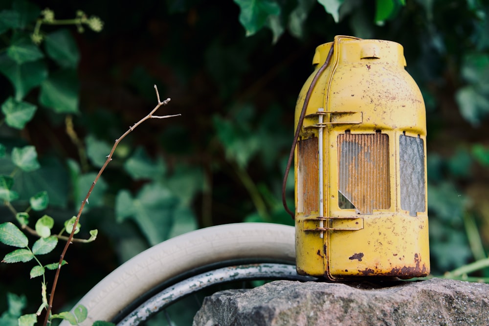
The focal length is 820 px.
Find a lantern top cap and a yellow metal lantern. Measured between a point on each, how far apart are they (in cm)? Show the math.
Lantern top cap: at (361, 51), depth ~ 89.9 cm
Yellow metal lantern: at (361, 165), depth ~ 87.5 cm
Offset in the image plane ~ 12.5 cm
Depth offset = 89.9 - 87.5 = 2.4 cm
Total distance = sqrt(offset in the image plane**2 + depth offset**2) = sqrt(12.5**2 + 2.4**2) = 12.7 cm
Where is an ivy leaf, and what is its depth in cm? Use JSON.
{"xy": [149, 211], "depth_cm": 132.4}
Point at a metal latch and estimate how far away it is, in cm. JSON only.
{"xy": [333, 224], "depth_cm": 86.3}
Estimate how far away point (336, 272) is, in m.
0.856
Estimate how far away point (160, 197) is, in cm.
134.2
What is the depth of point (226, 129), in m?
1.592
